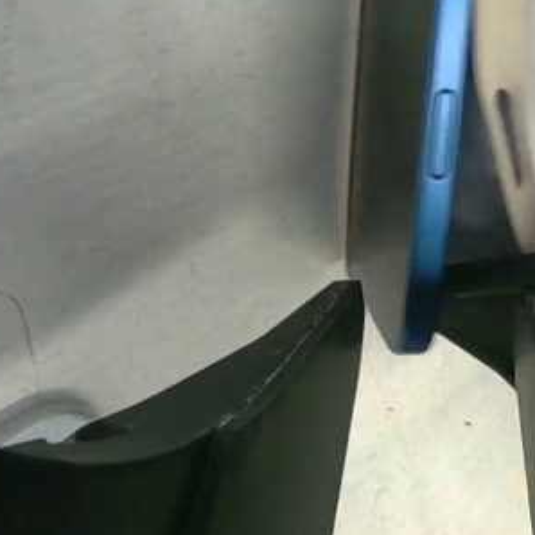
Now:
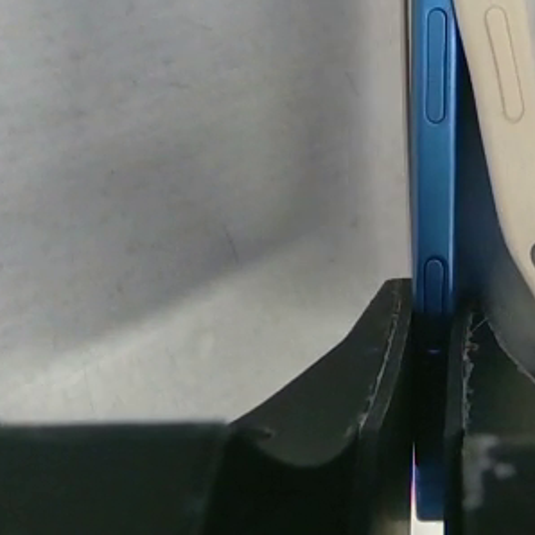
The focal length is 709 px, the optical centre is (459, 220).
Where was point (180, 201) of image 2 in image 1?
[245, 183]
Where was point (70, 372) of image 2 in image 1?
[149, 349]
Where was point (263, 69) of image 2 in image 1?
[315, 59]
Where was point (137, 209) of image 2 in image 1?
[209, 191]
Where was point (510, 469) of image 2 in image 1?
on the gripper
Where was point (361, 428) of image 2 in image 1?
on the gripper
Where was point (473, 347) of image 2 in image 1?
on the gripper
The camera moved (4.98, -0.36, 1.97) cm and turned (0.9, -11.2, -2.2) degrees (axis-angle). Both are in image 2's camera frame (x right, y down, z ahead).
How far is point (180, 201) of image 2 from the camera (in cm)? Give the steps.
Match in image 1: (245, 183)
Lens distortion: small
With the camera's turn undone = (245, 183) rotated by (-0.9, 11.2, 2.2) degrees = (391, 190)
Disparity in x = 391 − 180 = 211 px
Pixels from centre = 391 − 459 = -68 px
Depth = (focal length × move right − pixels from centre × move ahead) / disparity = (709 × 4.98 − (-68) × 1.97) / 211 = (3530.82 − (-133.96)) / 211 = 3664.78 / 211 = 17.4 cm
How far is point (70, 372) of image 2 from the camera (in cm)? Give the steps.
Match in image 1: (149, 349)
Lens distortion: small
With the camera's turn undone = (149, 349) rotated by (-0.9, 11.2, 2.2) degrees = (298, 343)
Disparity in x = 298 − 70 = 228 px
Pixels from centre = 298 − 459 = -161 px
Depth = (focal length × move right − pixels from centre × move ahead) / disparity = (709 × 4.98 − (-161) × 1.97) / 228 = (3530.82 − (-317.17)) / 228 = 3847.99 / 228 = 16.9 cm
